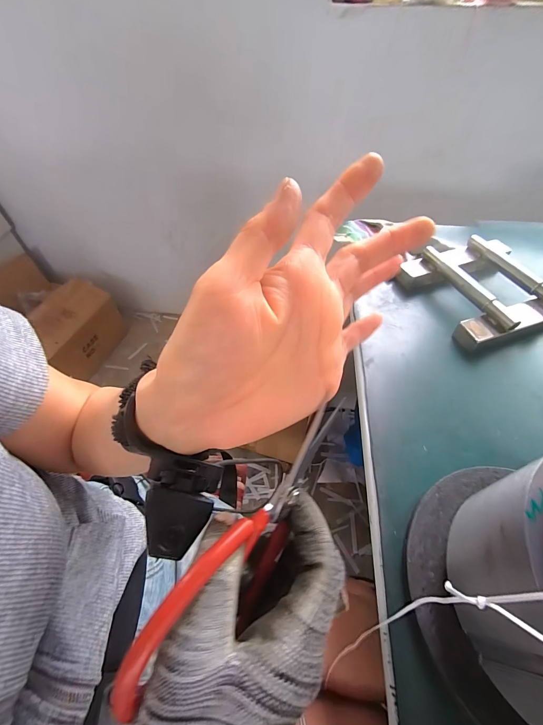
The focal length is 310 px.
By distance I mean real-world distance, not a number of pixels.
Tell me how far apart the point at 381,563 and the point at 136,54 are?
1.271 meters

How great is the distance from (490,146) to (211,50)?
0.760 m

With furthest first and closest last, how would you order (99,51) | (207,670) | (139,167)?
(139,167), (99,51), (207,670)

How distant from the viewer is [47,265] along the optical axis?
1.310 meters

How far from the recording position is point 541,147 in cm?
74.7

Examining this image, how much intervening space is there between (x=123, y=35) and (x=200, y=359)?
1162 mm

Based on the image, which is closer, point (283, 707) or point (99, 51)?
point (283, 707)

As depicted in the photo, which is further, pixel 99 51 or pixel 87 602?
pixel 99 51

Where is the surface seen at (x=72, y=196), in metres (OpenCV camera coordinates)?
(-0.800, -0.670, 1.247)

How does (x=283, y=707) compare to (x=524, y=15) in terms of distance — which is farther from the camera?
(x=524, y=15)

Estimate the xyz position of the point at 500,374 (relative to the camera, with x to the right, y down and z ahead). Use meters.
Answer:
(0.292, 0.015, 0.386)

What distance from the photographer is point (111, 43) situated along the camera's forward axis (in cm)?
83.6

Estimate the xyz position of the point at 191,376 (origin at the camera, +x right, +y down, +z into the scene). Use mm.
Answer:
(-32, 5, 125)

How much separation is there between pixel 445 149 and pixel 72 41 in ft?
3.581

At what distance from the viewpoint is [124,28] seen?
784 millimetres

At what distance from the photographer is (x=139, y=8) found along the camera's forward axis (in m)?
0.719

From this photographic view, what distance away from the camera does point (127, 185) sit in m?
1.234

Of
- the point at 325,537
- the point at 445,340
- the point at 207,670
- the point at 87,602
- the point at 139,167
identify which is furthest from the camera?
the point at 139,167

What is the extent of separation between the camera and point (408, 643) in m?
0.238

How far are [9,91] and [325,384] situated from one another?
1545 millimetres

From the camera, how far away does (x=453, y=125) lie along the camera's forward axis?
771 mm

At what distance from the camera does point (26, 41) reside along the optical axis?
2.970ft

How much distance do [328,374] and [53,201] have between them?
1.558 m
